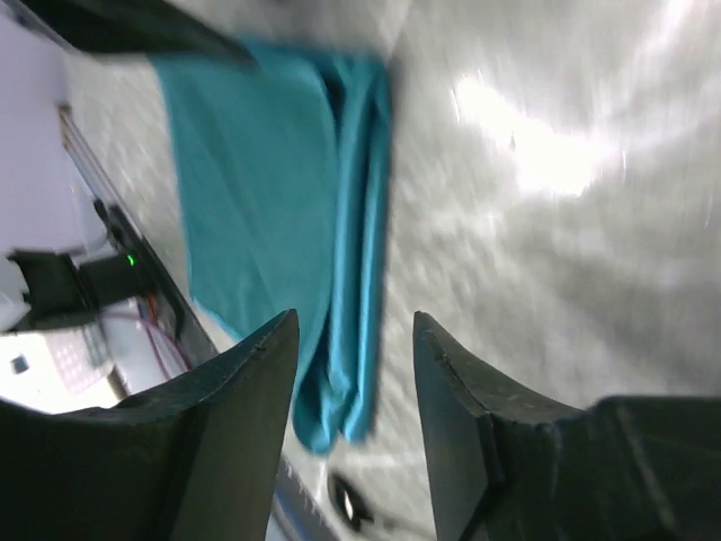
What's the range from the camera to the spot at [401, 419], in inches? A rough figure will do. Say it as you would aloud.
Ten inches.
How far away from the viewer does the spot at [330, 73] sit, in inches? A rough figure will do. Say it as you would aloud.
Eight inches.
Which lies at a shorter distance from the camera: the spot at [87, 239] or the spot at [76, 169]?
The spot at [76, 169].
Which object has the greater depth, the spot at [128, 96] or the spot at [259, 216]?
The spot at [128, 96].
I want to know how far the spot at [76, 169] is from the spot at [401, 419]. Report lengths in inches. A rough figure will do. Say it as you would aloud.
Twenty-six inches.
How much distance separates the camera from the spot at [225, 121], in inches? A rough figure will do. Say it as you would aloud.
Twelve inches.
